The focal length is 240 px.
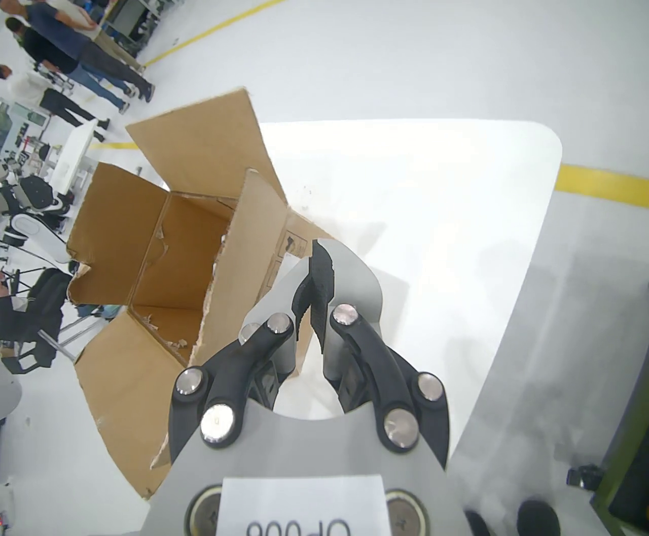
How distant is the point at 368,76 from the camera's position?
1.243 m

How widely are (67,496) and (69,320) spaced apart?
153.5cm

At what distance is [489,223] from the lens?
1.000ft

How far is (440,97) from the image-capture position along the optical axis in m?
1.017

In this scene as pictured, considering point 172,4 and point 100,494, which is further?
point 172,4

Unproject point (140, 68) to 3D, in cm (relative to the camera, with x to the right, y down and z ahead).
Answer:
(-251.7, -286.4, 335.7)

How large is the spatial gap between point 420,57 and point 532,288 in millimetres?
1158

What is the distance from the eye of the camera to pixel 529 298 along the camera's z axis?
28.42 inches

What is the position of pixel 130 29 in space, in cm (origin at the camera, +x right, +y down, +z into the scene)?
(-285.5, -367.5, 346.5)

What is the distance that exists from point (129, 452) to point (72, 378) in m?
2.938

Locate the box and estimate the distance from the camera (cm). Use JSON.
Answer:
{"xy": [141, 243], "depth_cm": 43.9}

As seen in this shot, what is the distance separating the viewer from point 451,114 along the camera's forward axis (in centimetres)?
97.7

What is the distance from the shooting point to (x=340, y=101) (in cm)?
130.8

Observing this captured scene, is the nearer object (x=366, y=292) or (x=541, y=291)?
(x=366, y=292)

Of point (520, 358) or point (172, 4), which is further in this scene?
point (172, 4)

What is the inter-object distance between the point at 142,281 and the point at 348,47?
1.675 meters

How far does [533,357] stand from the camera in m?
0.685

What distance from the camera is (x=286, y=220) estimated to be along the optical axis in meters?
0.277
